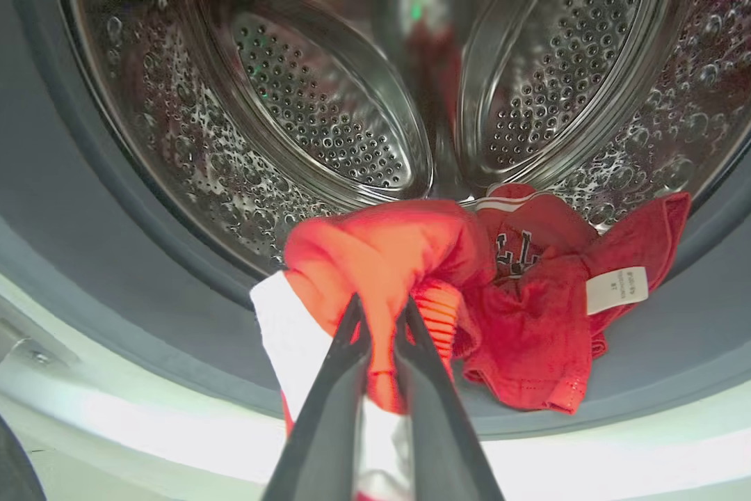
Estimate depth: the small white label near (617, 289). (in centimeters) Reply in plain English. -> The camera is separated from the small white label near (617, 289) by 17.4 centimeters.
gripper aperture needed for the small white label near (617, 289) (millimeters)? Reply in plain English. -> The true width of the small white label near (617, 289) is 19 millimeters.
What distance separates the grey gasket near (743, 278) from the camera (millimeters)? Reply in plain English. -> The z-distance from the camera to the grey gasket near (743, 278) is 129 millimeters.
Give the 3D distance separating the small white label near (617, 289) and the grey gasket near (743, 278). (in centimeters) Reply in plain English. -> The distance of the small white label near (617, 289) from the grey gasket near (743, 278) is about 5.1 centimeters.
